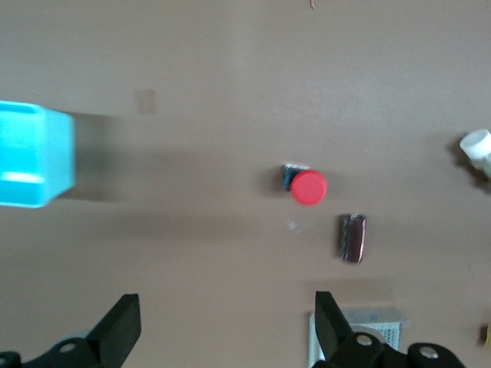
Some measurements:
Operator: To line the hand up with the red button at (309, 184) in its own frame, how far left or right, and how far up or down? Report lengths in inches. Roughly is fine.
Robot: 3in right; 2in up
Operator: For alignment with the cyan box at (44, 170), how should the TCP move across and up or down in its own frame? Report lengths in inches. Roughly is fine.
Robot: 8in left; 3in up
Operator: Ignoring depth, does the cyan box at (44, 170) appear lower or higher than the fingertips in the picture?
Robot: higher
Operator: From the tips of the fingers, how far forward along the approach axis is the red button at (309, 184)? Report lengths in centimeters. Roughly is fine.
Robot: 16cm
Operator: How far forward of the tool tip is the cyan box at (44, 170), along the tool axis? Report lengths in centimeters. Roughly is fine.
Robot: 16cm
